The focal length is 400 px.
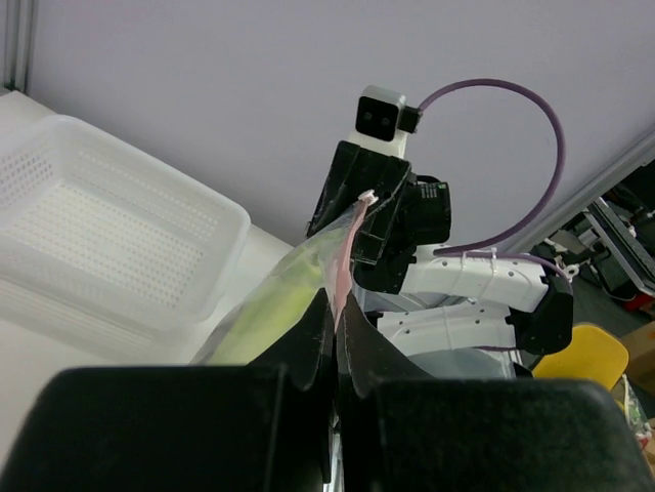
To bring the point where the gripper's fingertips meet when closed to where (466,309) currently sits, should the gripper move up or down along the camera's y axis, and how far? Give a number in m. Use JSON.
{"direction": "down", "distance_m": 0.071}

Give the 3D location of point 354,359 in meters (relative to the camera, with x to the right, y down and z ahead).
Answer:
(0.004, 0.023, 0.082)

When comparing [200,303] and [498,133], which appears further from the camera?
[498,133]

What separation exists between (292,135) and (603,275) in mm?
4567

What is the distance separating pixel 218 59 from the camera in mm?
708

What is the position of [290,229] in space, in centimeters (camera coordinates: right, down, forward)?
(-9.7, -4.0, 91.1)

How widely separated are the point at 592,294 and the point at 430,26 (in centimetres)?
414.5

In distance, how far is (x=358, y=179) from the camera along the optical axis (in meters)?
0.370

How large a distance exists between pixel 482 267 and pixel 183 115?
0.623m

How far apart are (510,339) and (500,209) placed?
34.9 cm

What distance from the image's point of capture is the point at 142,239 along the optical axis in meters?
0.684

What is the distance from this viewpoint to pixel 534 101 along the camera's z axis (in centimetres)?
64.0

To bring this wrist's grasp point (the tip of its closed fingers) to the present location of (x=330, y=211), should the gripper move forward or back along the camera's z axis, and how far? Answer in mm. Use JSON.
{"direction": "forward", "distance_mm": 194}

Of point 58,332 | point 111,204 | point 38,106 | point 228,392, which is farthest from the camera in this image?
point 38,106

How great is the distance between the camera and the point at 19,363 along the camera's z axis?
475 mm

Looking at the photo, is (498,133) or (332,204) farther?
(498,133)

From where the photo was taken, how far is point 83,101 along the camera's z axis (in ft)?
2.588

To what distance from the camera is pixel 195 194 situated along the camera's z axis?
69.4 cm

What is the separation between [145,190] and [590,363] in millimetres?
1669

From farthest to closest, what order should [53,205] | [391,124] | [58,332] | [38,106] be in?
[38,106]
[53,205]
[58,332]
[391,124]

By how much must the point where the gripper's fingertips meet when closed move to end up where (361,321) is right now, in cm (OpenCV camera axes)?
(0.7, 0.1, -4.2)

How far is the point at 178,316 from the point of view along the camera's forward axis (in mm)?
513

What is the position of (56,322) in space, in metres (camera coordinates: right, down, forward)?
(-0.367, 0.101, 0.526)

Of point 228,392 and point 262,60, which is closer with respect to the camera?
point 228,392

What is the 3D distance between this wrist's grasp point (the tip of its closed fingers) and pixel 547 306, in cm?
43.9

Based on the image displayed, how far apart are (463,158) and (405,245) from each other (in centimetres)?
37.4

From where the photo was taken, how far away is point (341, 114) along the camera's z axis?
738mm
